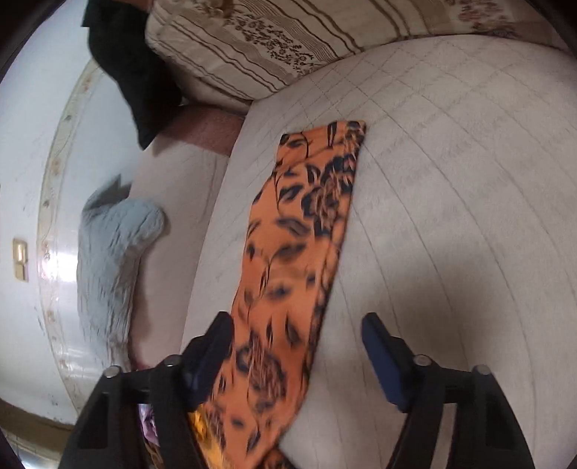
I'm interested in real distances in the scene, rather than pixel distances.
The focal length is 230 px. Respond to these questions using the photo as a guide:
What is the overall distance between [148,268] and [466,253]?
0.525m

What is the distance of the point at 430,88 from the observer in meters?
0.104

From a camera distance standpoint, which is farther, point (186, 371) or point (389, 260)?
point (389, 260)

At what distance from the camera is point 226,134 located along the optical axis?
1.389 feet

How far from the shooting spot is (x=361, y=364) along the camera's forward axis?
11.4 centimetres

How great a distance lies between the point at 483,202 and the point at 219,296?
306 mm

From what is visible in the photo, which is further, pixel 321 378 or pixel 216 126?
pixel 216 126

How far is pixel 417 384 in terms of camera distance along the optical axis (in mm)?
56

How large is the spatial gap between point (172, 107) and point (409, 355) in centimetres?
51.9

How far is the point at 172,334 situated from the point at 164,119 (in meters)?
0.506

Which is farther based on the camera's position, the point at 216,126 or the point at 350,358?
the point at 216,126

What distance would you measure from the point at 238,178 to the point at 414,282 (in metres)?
0.272

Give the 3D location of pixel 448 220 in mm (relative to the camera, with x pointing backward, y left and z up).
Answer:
(-92, -78, 9)

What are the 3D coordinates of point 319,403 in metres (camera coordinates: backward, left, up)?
(-0.130, -0.022, -0.120)

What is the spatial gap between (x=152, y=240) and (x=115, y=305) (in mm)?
172

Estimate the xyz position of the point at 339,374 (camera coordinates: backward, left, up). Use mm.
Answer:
(-124, -32, -89)

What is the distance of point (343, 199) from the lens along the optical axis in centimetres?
14.7

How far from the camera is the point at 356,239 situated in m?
0.136

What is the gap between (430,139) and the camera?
0.342ft

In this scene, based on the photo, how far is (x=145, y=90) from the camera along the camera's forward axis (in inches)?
12.47

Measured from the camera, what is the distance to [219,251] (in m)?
0.316

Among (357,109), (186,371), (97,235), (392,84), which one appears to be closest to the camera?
(186,371)

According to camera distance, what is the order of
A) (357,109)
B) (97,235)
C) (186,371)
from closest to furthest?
(186,371) → (357,109) → (97,235)
